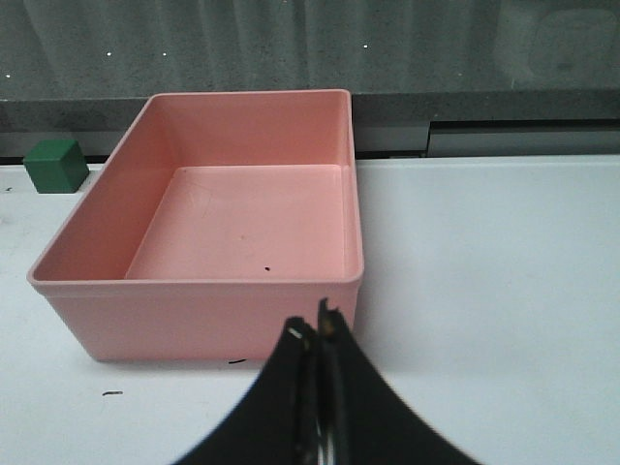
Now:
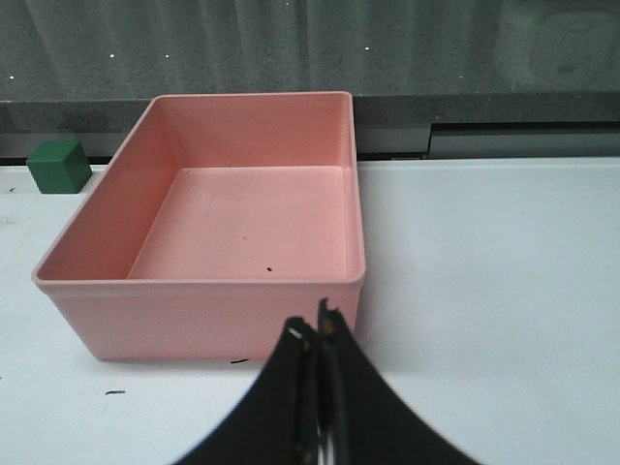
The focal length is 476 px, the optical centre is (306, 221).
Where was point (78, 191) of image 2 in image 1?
[75, 190]
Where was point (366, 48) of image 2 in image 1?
[365, 46]
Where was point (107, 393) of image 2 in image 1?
[104, 394]
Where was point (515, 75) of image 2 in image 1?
[514, 72]
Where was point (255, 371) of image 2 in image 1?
[254, 371]
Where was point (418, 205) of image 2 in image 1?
[416, 204]
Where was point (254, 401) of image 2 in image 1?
on the gripper
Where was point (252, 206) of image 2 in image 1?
[250, 205]
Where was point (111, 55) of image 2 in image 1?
[109, 54]
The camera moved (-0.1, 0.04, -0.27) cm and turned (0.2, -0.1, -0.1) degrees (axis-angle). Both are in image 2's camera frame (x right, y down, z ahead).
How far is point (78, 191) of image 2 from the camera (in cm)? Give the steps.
Same point in image 1: (75, 190)
Lens distortion: small
Without the rotation = (75, 190) rotated by (-0.2, 0.1, 0.1) degrees = (76, 191)
Parallax in x = 76 - 78 = -2 px, too small to triangulate
Estimated depth ≈ 61.2 cm
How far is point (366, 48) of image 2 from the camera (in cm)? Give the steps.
Same point in image 1: (365, 46)
Lens distortion: small
Without the rotation = (365, 46) rotated by (-0.2, 0.1, 0.1) degrees = (366, 48)
Parallax in x = 366 - 366 = 0 px, too small to triangulate
Estimated depth ≈ 70.8 cm
